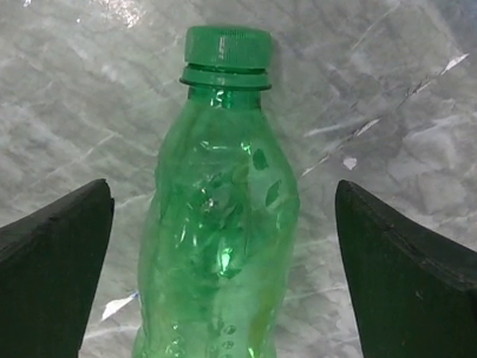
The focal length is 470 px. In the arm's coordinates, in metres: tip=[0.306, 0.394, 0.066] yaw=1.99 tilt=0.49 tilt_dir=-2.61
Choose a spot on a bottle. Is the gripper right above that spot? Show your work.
Bottle: at (217, 243)
Where the gripper would land: (224, 175)
Offset right in the image ≈ -0.001 m
Offset up in the image ≈ -0.022 m
Image right, in the arm's axes = (cos(yaw), sin(yaw)) = (cos(1.99), sin(1.99)) = (-0.407, 0.913)
Image up, in the arm's axes = (-sin(yaw), cos(yaw)) = (-0.913, -0.407)
Move = offset right · image right + offset up · image up = -0.001 · (-0.407, 0.913) + (-0.022) · (-0.913, -0.407) = (0.020, 0.008) m
Target = tip + move = (0.306, 0.394) + (0.020, 0.008) = (0.326, 0.402) m
Length of the move = √(0.020² + 0.008²) = 0.022 m
Lined up (within 0.02 m)? 0.022 ≥ 0.02, so no
